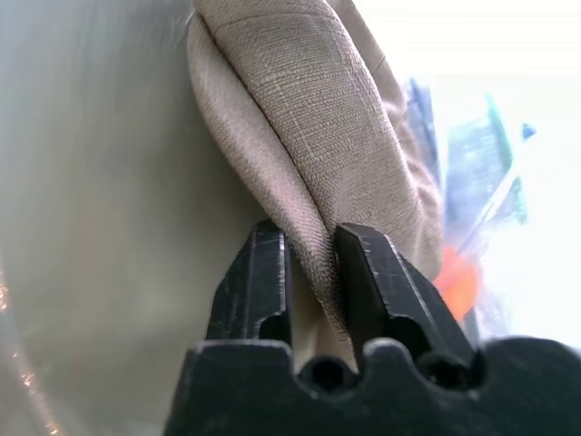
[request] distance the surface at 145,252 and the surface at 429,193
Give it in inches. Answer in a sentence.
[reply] I get 5.2 inches.
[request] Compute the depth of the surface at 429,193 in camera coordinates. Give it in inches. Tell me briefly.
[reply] 6.8 inches from the camera.
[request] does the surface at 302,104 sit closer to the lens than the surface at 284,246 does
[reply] no
